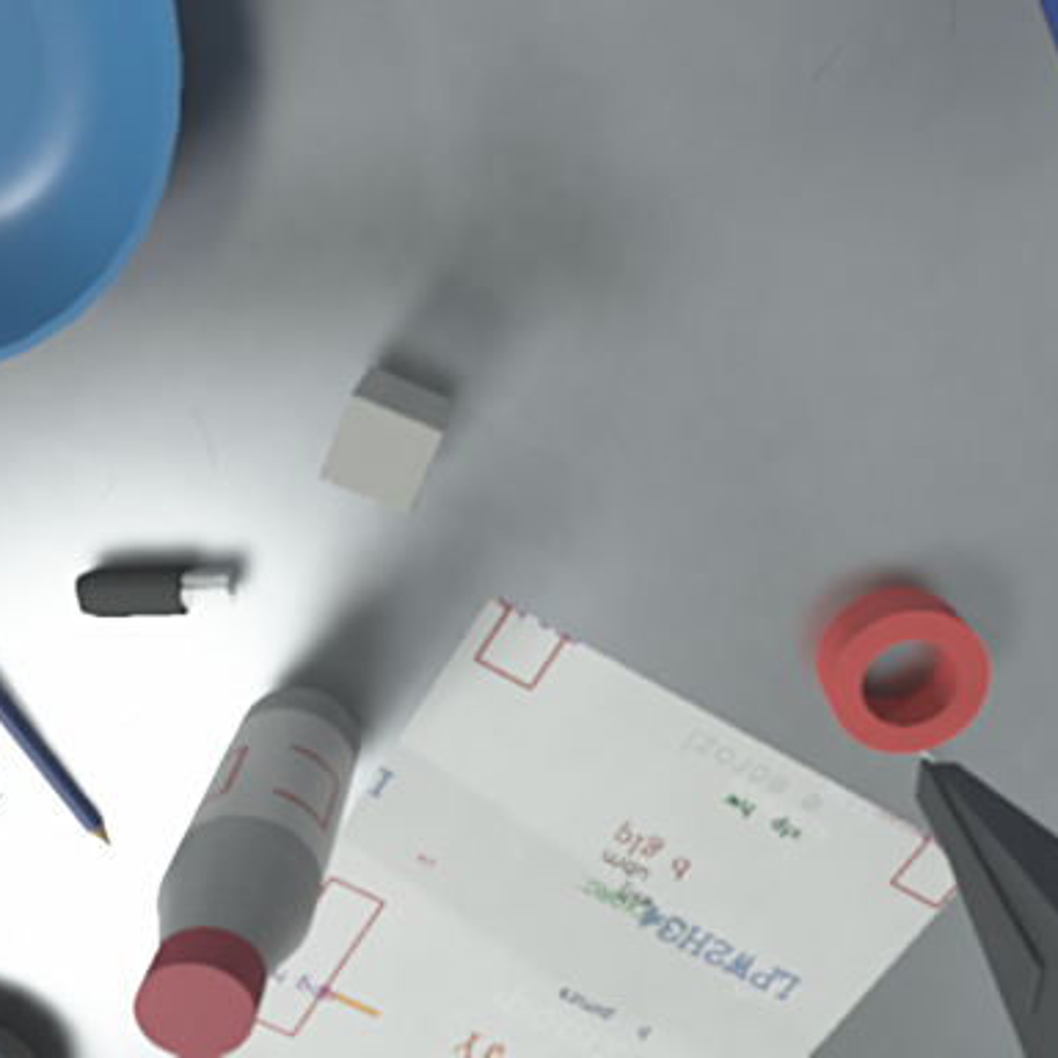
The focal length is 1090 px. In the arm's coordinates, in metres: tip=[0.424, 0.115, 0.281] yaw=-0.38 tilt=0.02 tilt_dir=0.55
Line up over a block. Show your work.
Block: at (387, 439)
Where the gripper would land: (509, 364)
Gap right in the image ≈ -0.034 m
Gap up in the image ≈ -0.014 m
Image right, in the arm's axes = (cos(yaw), sin(yaw)) = (cos(-0.38), sin(-0.38)) = (0.929, -0.371)
Image up, in the arm's axes = (-sin(yaw), cos(yaw)) = (0.371, 0.929)
Move = gap right × image right + gap up × image up = -0.034 × (0.929, -0.371) + (-0.014) × (0.371, 0.929) = (-0.037, 0.000) m
New position = tip + move = (0.424, 0.115) + (-0.037, 0.000) = (0.387, 0.115) m
Distance to move = √((-0.037)² + 0.000²) = 0.037 m
Lined up already (within 0.02 m)? 0.037 ≥ 0.02, so no
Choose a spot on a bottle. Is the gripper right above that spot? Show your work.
Bottle: at (246, 872)
Where the gripper would land: (509, 364)
Gap right in the image ≈ -0.069 m
Gap up in the image ≈ -0.116 m
Image right, in the arm's axes = (cos(yaw), sin(yaw)) = (cos(-0.38), sin(-0.38)) = (0.929, -0.371)
Image up, in the arm's axes = (-sin(yaw), cos(yaw)) = (0.371, 0.929)
Move = gap right × image right + gap up × image up = -0.069 × (0.929, -0.371) + (-0.116) × (0.371, 0.929) = (-0.107, -0.082) m
New position = tip + move = (0.424, 0.115) + (-0.107, -0.082) = (0.317, 0.033) m
Distance to move = √((-0.107)² + (-0.082)²) = 0.135 m
Lined up (within 0.02 m)? 0.135 ≥ 0.02, so no
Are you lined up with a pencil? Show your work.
Pencil: at (1, 706)
Where the gripper would land: (509, 364)
Gap right in the image ≈ -0.172 m
Gap up in the image ≈ -0.115 m
Image right, in the arm's axes = (cos(yaw), sin(yaw)) = (cos(-0.38), sin(-0.38)) = (0.929, -0.371)
Image up, in the arm's axes = (-sin(yaw), cos(yaw)) = (0.371, 0.929)
Move = gap right × image right + gap up × image up = -0.172 × (0.929, -0.371) + (-0.115) × (0.371, 0.929) = (-0.202, -0.043) m
New position = tip + move = (0.424, 0.115) + (-0.202, -0.043) = (0.222, 0.072) m
Distance to move = √((-0.202)² + (-0.043)²) = 0.207 m
Lined up (within 0.02 m)? 0.207 ≥ 0.02, so no
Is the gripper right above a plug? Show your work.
Plug: at (152, 590)
Where the gripper would land: (509, 364)
Gap right in the image ≈ -0.115 m
Gap up in the image ≈ -0.071 m
Image right, in the arm's axes = (cos(yaw), sin(yaw)) = (cos(-0.38), sin(-0.38)) = (0.929, -0.371)
Image up, in the arm's axes = (-sin(yaw), cos(yaw)) = (0.371, 0.929)
Move = gap right × image right + gap up × image up = -0.115 × (0.929, -0.371) + (-0.071) × (0.371, 0.929) = (-0.133, -0.023) m
New position = tip + move = (0.424, 0.115) + (-0.133, -0.023) = (0.291, 0.092) m
Distance to move = √((-0.133)² + (-0.023)²) = 0.135 m
Lined up (within 0.02 m)? 0.135 ≥ 0.02, so no
